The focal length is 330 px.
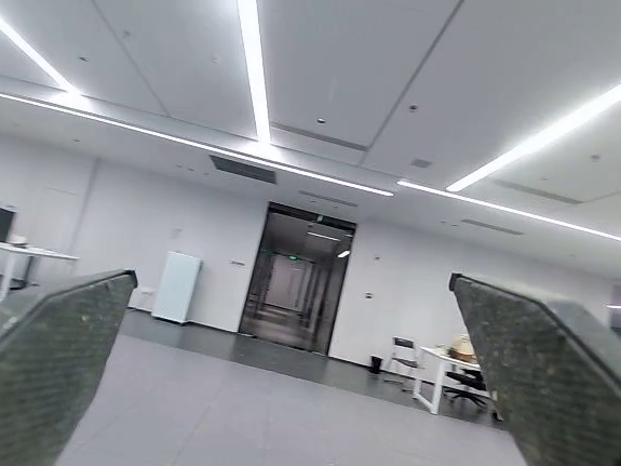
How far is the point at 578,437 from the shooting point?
5.2cm

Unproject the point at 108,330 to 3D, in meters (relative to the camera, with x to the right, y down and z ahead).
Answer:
(-0.050, 0.024, 0.078)

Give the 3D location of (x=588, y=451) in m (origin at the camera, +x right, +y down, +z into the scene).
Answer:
(0.044, 0.034, 0.050)

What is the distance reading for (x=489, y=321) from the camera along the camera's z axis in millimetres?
77

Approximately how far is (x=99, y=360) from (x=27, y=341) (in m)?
0.02

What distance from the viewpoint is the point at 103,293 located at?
7.6cm

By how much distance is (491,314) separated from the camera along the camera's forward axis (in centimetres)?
7.7

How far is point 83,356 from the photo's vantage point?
67mm

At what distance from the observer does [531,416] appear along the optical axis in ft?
0.20

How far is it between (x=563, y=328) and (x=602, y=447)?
0.02m

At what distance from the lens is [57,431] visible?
5.8 cm

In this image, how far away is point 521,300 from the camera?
0.221 ft

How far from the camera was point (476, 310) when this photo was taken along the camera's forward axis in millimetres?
83

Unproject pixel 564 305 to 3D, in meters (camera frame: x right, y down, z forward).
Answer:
(0.047, 0.014, 0.062)
